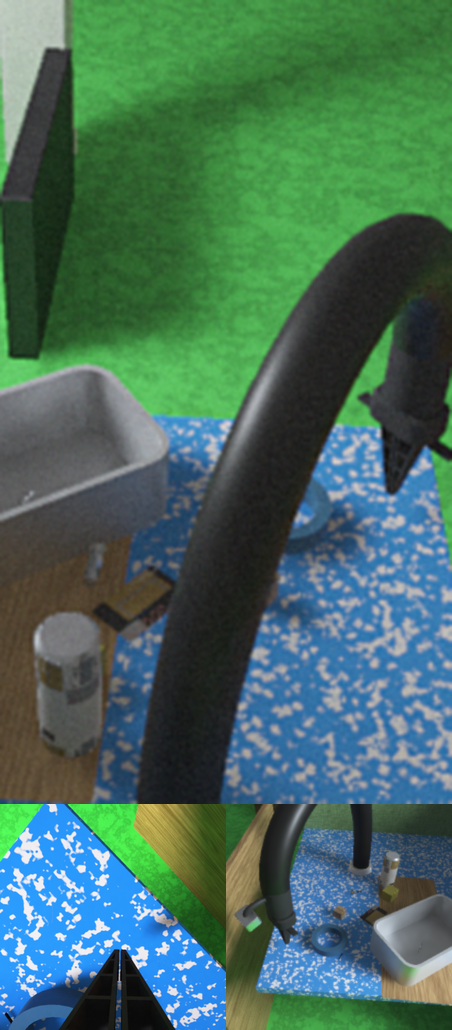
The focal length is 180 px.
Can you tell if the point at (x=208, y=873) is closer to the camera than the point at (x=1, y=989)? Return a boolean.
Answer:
false
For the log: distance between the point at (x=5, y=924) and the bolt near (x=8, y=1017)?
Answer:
about 11.1 cm
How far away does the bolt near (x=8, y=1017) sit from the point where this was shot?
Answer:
about 20.7 cm
